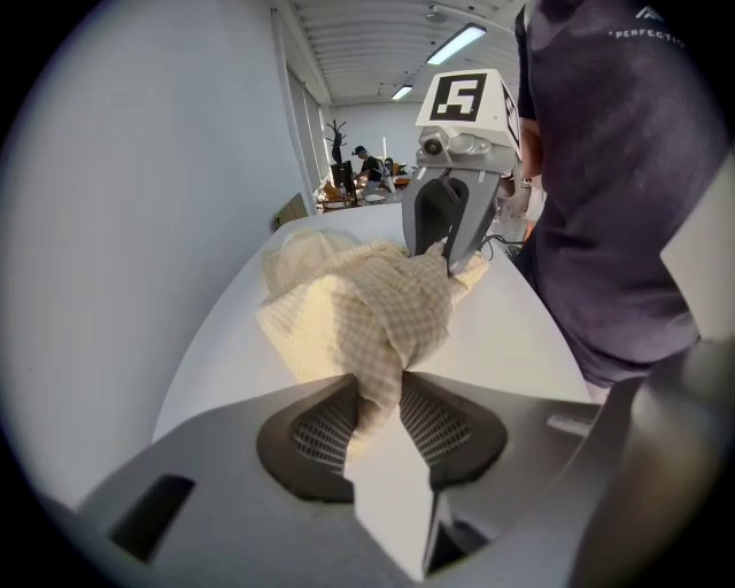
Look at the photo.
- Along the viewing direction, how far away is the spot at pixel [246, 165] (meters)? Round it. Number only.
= 0.54
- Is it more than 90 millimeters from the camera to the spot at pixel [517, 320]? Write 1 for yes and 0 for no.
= 1
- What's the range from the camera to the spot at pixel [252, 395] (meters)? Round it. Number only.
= 0.16
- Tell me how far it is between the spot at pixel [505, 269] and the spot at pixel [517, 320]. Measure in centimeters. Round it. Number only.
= 13
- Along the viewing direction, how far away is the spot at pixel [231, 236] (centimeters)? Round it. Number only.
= 47
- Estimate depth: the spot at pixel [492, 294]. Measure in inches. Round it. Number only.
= 10
